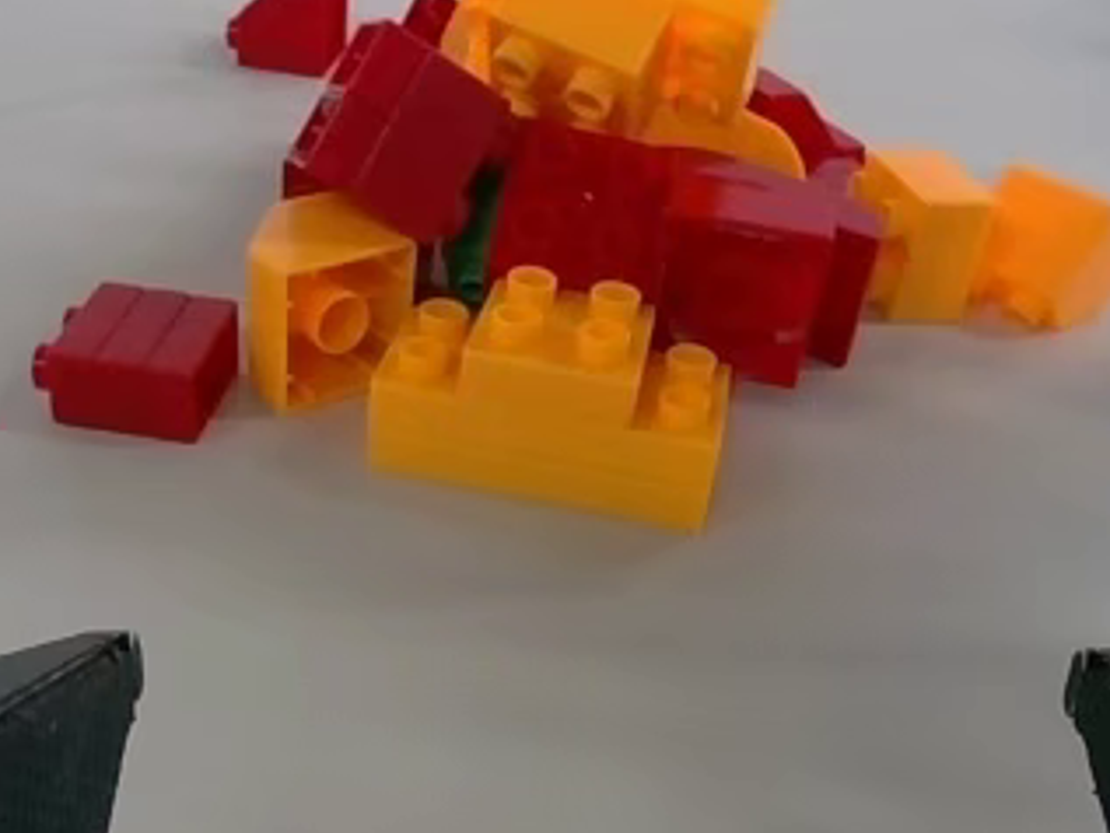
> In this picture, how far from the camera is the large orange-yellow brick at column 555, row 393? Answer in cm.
23.6 centimetres.
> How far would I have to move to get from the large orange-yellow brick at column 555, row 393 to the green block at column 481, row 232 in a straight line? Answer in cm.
4.8 centimetres.
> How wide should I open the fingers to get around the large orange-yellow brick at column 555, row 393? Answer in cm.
3.9 centimetres.
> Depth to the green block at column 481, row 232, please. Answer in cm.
26.5 centimetres.
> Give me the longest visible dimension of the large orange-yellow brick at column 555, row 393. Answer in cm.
6.1 centimetres.
